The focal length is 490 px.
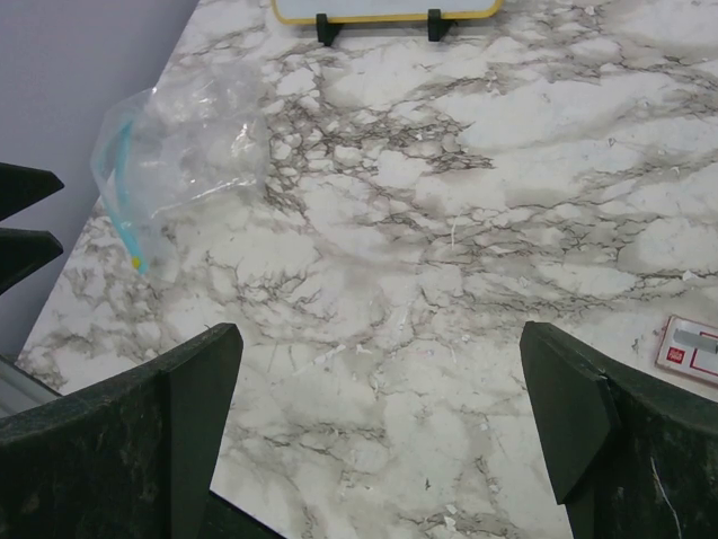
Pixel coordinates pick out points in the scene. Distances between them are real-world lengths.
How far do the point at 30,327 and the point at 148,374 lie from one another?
0.754 m

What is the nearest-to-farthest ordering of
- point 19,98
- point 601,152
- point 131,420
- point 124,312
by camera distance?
point 131,420
point 601,152
point 124,312
point 19,98

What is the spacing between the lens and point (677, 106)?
386 millimetres

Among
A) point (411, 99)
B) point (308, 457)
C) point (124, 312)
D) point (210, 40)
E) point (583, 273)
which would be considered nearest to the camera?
point (583, 273)

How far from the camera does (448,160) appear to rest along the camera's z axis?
0.473 m

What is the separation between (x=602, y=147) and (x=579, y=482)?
37.9 cm

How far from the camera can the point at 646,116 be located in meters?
0.396

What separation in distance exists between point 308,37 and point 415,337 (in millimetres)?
421

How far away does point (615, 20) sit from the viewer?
17.24 inches

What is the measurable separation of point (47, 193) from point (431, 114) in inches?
13.42

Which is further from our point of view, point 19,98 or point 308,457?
point 19,98

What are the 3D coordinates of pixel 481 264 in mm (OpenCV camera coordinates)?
(109, -4, 423)

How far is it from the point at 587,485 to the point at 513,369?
0.299 meters

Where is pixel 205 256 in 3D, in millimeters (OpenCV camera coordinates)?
(-176, -15, 583)

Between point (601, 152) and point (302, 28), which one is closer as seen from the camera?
point (601, 152)

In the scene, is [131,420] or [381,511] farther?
[381,511]

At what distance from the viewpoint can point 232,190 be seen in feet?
1.963

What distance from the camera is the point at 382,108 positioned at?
1.750 feet

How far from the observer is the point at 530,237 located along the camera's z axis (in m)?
0.410

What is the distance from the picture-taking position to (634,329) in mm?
350

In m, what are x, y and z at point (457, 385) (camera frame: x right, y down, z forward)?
(0.082, 0.096, 0.400)

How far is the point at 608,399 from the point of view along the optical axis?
8.5 cm

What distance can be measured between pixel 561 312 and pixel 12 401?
0.677 m
